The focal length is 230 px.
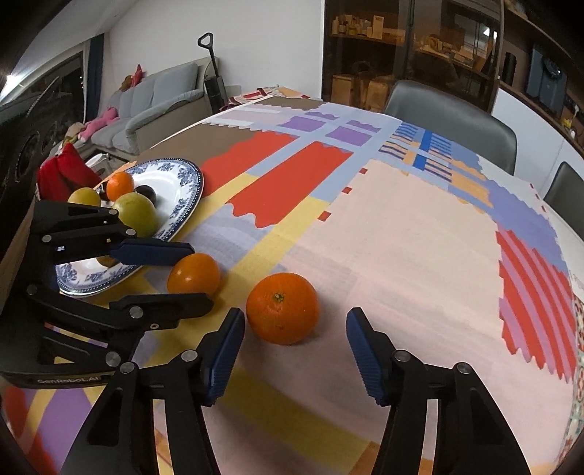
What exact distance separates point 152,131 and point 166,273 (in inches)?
70.42

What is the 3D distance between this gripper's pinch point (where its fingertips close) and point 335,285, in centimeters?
3.8

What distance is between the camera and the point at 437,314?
0.135m

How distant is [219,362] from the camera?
0.074m

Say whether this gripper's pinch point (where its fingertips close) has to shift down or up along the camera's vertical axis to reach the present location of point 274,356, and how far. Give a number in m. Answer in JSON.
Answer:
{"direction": "down", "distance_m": 0.025}

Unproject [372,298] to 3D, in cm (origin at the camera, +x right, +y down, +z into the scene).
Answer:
(5.2, 3.2, 14.6)

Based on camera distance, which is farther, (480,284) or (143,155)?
(143,155)

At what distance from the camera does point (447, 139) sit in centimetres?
37.1

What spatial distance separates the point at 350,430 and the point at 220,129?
44.0 centimetres

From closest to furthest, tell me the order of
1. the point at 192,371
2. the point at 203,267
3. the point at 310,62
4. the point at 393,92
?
the point at 192,371
the point at 203,267
the point at 393,92
the point at 310,62

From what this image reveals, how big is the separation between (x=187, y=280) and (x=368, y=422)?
5.32 inches

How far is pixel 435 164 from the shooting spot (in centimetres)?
28.0

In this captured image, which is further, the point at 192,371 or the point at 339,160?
the point at 339,160

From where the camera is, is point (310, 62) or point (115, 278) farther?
point (310, 62)

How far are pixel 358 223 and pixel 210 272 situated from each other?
0.420ft

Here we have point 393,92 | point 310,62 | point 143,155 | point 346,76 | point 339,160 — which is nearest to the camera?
point 339,160

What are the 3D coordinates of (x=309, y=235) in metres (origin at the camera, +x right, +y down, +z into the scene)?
(0.011, -0.013, 0.181)

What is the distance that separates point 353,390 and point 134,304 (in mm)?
126

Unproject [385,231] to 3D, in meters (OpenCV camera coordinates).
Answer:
(0.079, -0.018, 0.186)

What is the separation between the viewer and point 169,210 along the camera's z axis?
194mm

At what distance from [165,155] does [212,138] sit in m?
0.083

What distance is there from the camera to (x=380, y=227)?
0.620ft

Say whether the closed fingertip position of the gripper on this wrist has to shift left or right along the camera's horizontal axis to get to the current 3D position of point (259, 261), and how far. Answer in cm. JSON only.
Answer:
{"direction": "left", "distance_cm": 2.8}

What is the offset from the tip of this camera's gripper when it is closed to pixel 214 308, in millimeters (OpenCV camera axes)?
(-55, 1, 11)

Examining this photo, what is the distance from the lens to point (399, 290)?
14.9cm

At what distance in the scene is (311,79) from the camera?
1.199m

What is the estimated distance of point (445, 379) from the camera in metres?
0.061
